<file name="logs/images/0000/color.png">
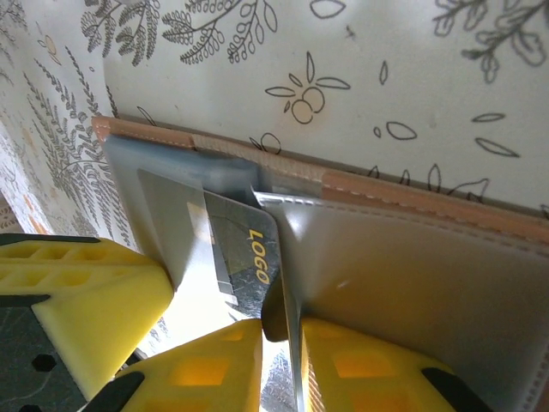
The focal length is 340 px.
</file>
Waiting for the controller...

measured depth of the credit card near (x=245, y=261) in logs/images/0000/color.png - 9.2 cm.
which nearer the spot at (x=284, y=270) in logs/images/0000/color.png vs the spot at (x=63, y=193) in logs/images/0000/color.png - The spot at (x=284, y=270) in logs/images/0000/color.png.
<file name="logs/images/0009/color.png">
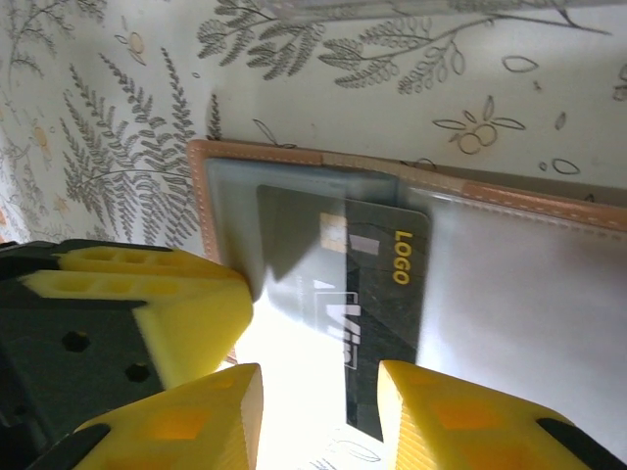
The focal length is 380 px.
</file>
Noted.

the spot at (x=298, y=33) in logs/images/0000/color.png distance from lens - 6.0 cm.
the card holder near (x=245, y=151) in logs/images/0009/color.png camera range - 13.2 cm.
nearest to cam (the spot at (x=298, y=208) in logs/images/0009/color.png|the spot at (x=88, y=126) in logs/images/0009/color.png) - The spot at (x=298, y=208) in logs/images/0009/color.png.
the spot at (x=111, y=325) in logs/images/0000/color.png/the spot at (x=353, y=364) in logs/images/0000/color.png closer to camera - The spot at (x=353, y=364) in logs/images/0000/color.png.
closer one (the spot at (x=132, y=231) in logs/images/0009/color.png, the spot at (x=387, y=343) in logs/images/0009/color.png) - The spot at (x=387, y=343) in logs/images/0009/color.png.
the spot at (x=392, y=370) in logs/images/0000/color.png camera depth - 6.4 cm.
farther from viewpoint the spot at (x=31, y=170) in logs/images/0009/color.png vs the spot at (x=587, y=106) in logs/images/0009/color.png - The spot at (x=31, y=170) in logs/images/0009/color.png.
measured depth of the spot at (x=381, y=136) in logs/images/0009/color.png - 10.2 cm.
